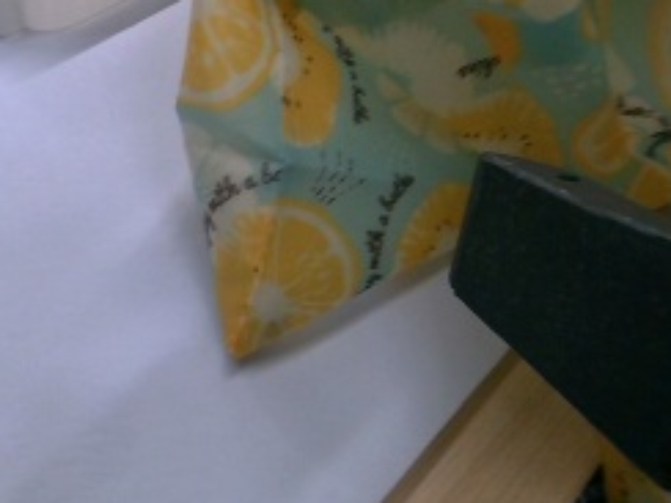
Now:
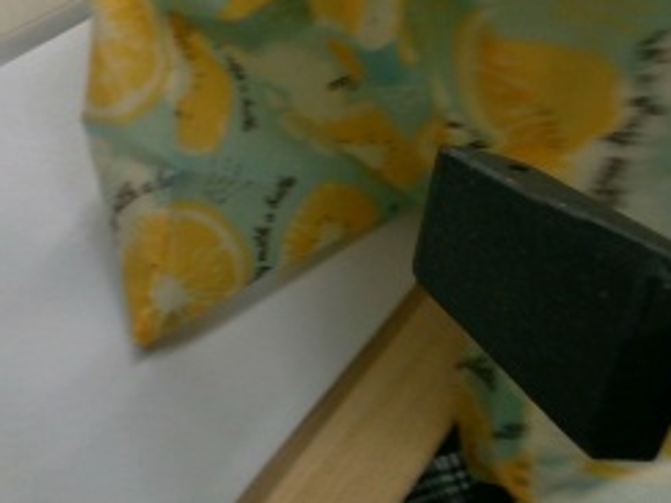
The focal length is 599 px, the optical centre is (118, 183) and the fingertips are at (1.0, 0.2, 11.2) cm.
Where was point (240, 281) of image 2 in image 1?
[349, 290]
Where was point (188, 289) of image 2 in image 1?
[291, 298]
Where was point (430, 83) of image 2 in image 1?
[607, 63]
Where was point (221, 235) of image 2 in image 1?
[329, 237]
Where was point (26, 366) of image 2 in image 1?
[106, 375]
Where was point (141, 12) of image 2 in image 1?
out of view
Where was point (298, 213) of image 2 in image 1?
[415, 215]
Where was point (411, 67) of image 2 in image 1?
[590, 41]
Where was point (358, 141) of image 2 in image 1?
[487, 136]
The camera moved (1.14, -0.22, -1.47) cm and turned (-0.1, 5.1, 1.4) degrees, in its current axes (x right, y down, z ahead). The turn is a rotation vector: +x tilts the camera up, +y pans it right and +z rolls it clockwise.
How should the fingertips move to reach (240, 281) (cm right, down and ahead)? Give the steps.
Same point in image 1: (349, 290)
Lens distortion: small
Corrected for the turn = (349, 290) rotated by (0.1, -5.1, -1.4) degrees = (292, 281)
Disparity in x = 292 - 240 = 52 px
Pixels from centre = 292 - 118 = 174 px
Depth = (focal length * move right - pixels from centre * move ahead) / disparity = (599 * 1.14 - 174 * (-1.47)) / 52 = (682.86 - (-255.78)) / 52 = 938.64 / 52 = 18.1 cm
Right of the camera = (x - centre x) * depth / focal length = (240 - 118) * 18.1 / 599 = 3.7 cm
Down from the camera = (y - centre y) * depth / focal length = (281 - 183) * 18.1 / 599 = 3.0 cm
Offset = (right, down, depth) - fingertips = (3.7, 3.0, 18.1) - (1.0, 0.2, 11.2) = (2.7, 2.8, 6.9) cm
Would closing now pinch that exact spot? no
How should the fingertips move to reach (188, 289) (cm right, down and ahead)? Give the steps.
Same point in image 1: (291, 298)
Lens distortion: small
Corrected for the turn = (291, 298) rotated by (0.1, -5.1, -1.4) degrees = (237, 291)
Disparity in x = 237 - 188 = 49 px
Pixels from centre = 237 - 118 = 119 px
Depth = (focal length * move right - pixels from centre * move ahead) / disparity = (599 * 1.14 - 119 * (-1.47)) / 49 = (682.86 - (-174.93)) / 49 = 857.79 / 49 = 17.5 cm
Right of the camera = (x - centre x) * depth / focal length = (188 - 118) * 17.5 / 599 = 2.0 cm
Down from the camera = (y - centre y) * depth / focal length = (289 - 183) * 17.5 / 599 = 3.1 cm
Offset = (right, down, depth) - fingertips = (2.0, 3.1, 17.5) - (1.0, 0.2, 11.2) = (1.0, 2.9, 6.3) cm
Would closing now pinch that exact spot? no
